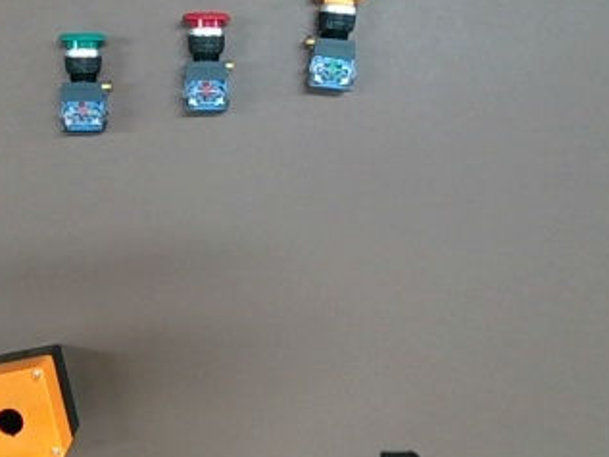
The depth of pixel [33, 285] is 613 mm.
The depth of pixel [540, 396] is 670 mm.
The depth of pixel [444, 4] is 611 mm.
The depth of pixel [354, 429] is 659 mm.
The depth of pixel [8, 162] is 595 mm.
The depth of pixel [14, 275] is 610 mm.
